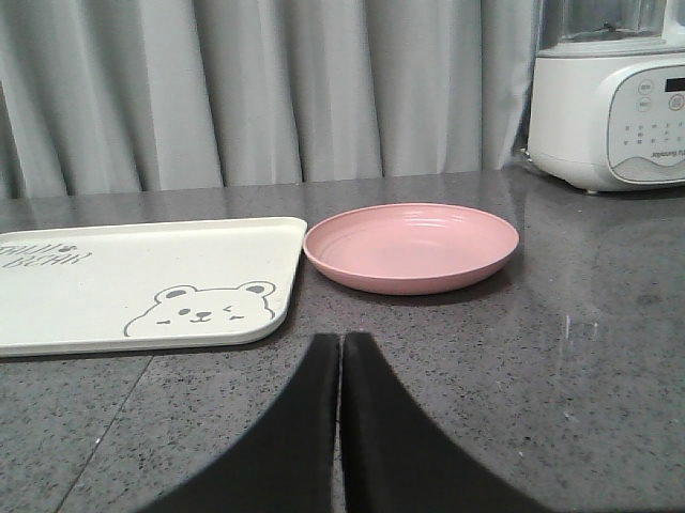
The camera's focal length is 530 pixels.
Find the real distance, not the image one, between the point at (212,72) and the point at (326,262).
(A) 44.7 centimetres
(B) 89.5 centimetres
A
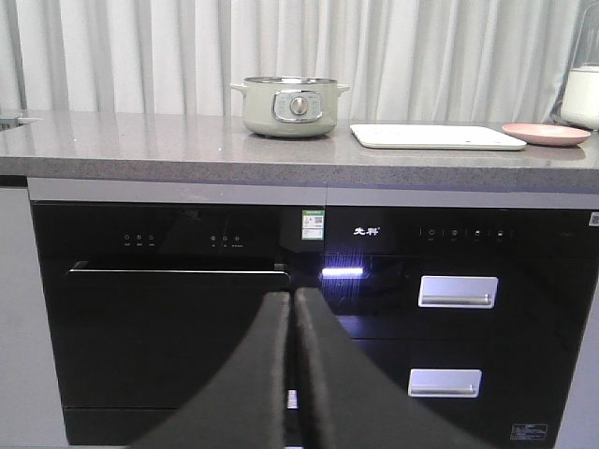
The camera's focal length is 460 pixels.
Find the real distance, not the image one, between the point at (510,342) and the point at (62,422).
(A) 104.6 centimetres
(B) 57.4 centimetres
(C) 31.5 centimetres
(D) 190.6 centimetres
A
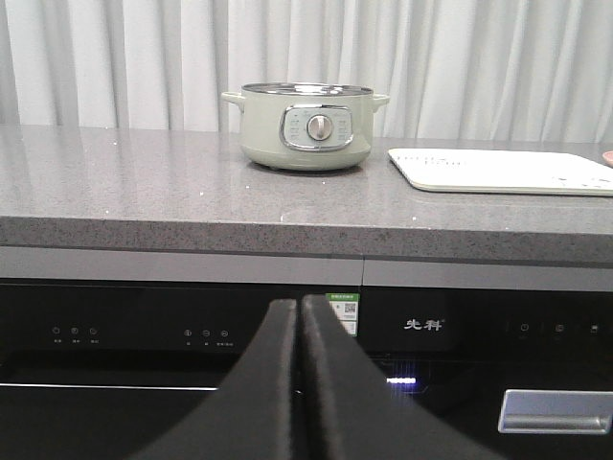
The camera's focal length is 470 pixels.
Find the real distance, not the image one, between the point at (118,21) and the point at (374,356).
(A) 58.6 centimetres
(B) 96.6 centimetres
B
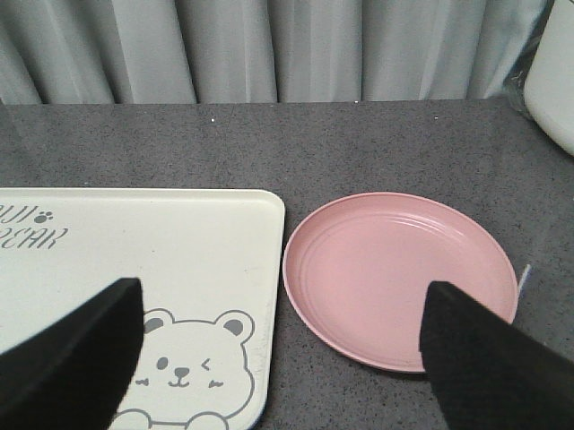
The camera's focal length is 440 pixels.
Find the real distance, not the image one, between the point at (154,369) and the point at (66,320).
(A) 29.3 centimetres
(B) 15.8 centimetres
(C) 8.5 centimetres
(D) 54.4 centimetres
A
